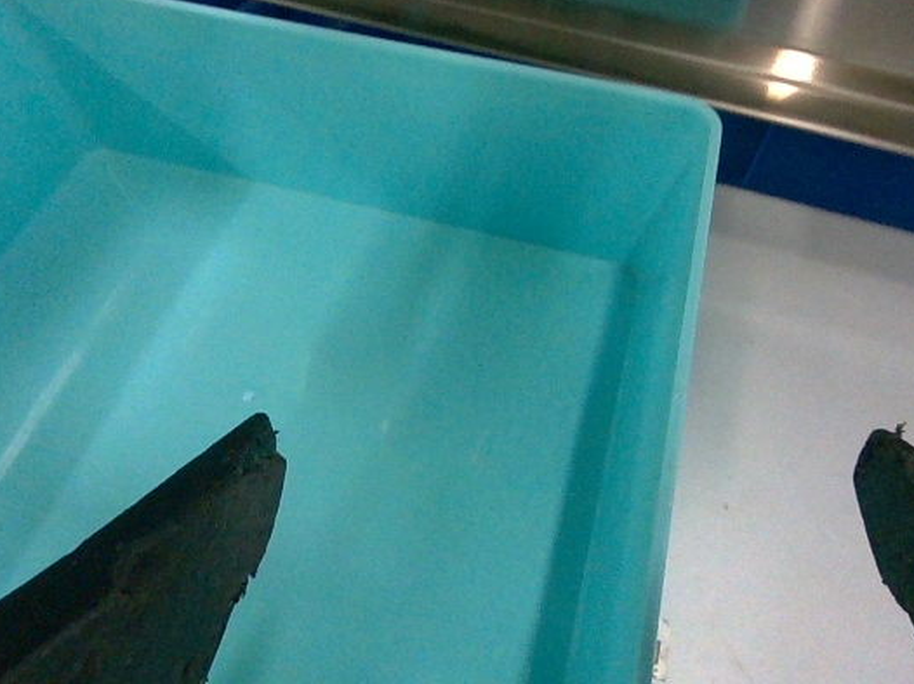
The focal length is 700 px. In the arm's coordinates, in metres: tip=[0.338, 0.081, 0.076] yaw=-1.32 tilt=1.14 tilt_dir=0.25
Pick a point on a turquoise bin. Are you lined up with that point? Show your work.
Turquoise bin: at (216, 216)
Where the gripper would land if lowered vertically: (527, 634)
Offset right in the image ≈ -0.154 m
Offset up in the image ≈ 0.182 m
Image right, in the arm's axes = (cos(yaw), sin(yaw)) = (cos(-1.32), sin(-1.32)) = (0.248, -0.969)
Image up, in the arm's axes = (-sin(yaw), cos(yaw)) = (0.969, 0.248)
Move = offset right × image right + offset up × image up = -0.154 × (0.248, -0.969) + 0.182 × (0.969, 0.248) = (0.138, 0.194) m
Goal = tip + move = (0.338, 0.081) + (0.138, 0.194) = (0.476, 0.275) m
Length of the move = √(0.138² + 0.194²) = 0.238 m
Lined up (within 0.02 m)? 0.238 ≥ 0.02, so no
